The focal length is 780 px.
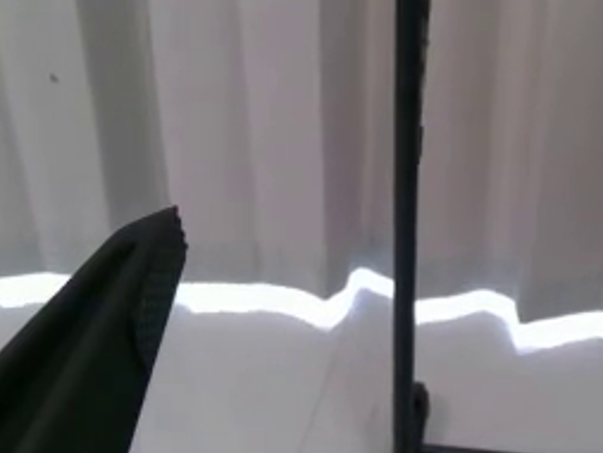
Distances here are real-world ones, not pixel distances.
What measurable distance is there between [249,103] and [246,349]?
385mm

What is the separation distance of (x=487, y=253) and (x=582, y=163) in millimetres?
227

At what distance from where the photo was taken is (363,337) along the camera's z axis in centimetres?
125.6

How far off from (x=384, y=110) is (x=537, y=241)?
32.8 centimetres

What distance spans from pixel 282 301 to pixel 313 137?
293mm

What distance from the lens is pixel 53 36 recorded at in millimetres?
1314

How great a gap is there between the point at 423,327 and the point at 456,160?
28.0cm

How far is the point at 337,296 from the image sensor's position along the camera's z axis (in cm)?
135.2

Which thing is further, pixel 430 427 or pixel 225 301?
pixel 225 301

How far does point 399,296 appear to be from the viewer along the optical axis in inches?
31.54

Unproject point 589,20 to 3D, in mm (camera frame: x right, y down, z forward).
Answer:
(416, -297, 1081)

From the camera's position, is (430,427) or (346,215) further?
(346,215)

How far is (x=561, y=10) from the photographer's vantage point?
42.74 inches

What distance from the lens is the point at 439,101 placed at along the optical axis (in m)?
1.204

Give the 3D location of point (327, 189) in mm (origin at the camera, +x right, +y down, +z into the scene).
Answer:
(49, -59, 1283)

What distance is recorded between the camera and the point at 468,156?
123.6 centimetres

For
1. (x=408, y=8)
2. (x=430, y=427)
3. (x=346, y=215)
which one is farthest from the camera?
(x=346, y=215)

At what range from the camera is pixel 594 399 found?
3.627 feet

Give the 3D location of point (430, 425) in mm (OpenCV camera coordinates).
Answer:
(186, 284, 1088)

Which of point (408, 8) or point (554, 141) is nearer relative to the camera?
point (408, 8)

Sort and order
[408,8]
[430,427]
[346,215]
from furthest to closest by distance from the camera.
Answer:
1. [346,215]
2. [430,427]
3. [408,8]

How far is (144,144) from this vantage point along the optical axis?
4.608 ft

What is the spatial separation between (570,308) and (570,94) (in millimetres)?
368
